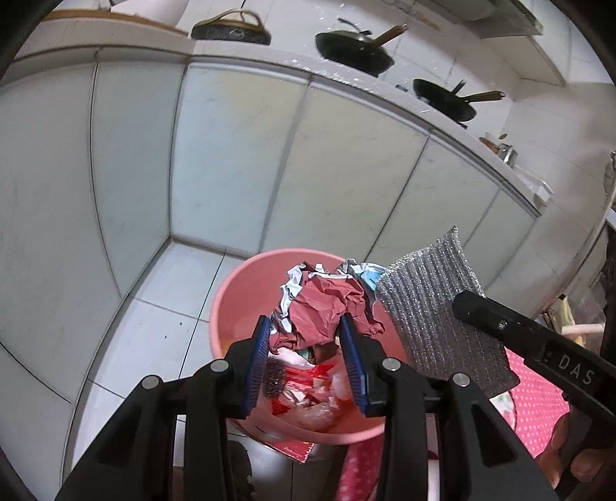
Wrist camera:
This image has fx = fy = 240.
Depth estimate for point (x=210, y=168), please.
roughly 67.6 cm
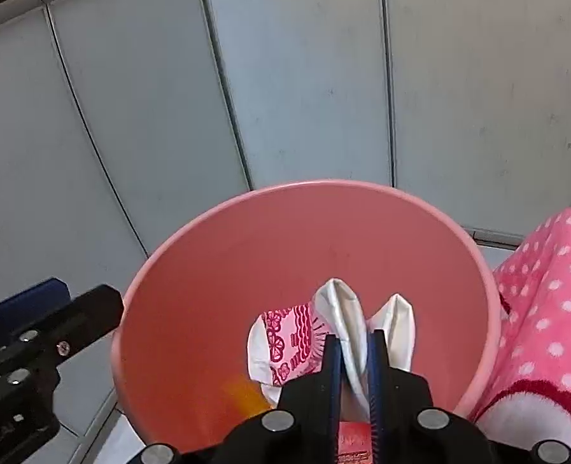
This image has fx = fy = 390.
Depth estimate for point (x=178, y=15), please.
roughly 67.6 cm
